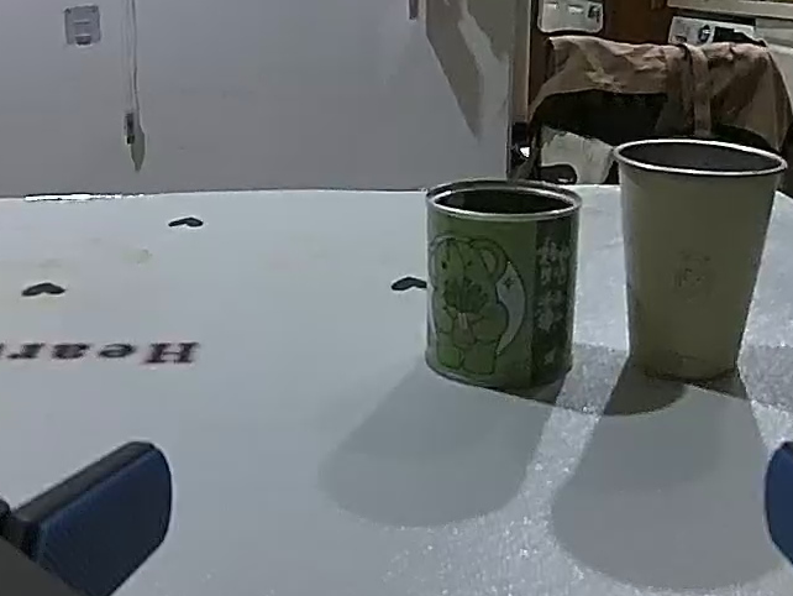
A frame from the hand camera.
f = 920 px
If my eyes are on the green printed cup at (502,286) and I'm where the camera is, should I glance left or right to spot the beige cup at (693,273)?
right
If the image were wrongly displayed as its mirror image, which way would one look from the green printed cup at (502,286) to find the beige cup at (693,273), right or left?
left
